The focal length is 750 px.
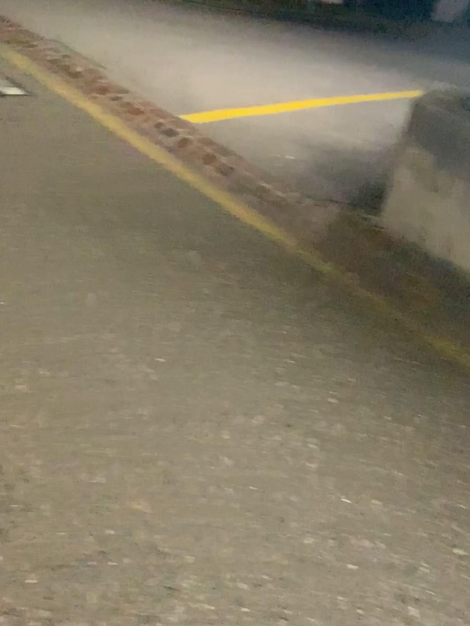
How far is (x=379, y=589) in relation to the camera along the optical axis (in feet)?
6.09

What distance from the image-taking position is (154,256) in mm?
3251

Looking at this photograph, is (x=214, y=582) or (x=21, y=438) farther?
(x=21, y=438)

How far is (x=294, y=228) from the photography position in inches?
150

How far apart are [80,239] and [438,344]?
1.58m

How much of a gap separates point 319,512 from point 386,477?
286mm

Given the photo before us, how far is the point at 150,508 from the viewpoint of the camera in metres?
1.95

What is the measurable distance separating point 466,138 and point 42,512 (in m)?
2.52

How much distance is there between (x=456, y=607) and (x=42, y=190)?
8.80 feet

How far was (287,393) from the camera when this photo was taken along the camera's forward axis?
2.52 meters

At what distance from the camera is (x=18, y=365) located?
2.39 m

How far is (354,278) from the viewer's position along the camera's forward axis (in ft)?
11.2

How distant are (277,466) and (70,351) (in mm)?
807

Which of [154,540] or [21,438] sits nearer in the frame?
[154,540]

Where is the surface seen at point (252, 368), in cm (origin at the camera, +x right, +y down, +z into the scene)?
(6, 20, 262)

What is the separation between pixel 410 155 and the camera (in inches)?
146

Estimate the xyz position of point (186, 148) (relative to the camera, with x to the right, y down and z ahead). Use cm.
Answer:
(-30, -101, 456)

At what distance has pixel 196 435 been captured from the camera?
7.40 ft

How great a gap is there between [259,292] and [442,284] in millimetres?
946

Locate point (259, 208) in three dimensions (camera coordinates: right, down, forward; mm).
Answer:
(133, -566, 3984)
